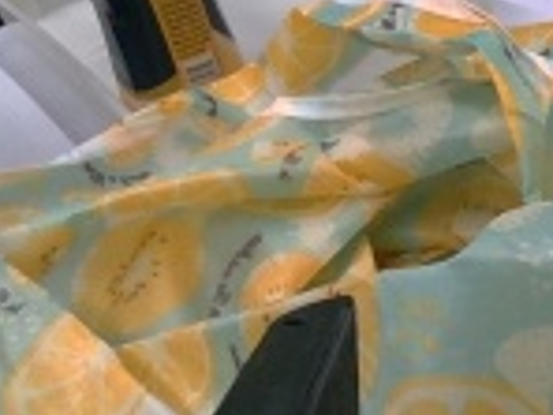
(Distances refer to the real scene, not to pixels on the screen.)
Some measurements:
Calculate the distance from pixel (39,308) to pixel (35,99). 33.5cm or so.
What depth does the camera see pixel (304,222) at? Estimated at 29.4cm.
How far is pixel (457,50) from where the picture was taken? That's 25.0cm.
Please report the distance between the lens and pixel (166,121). It's about 32.1cm away.
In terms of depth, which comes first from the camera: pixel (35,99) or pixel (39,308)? Pixel (39,308).
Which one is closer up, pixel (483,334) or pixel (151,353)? Pixel (483,334), I think.
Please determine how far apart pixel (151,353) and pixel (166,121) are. Straight line: 11.5cm.
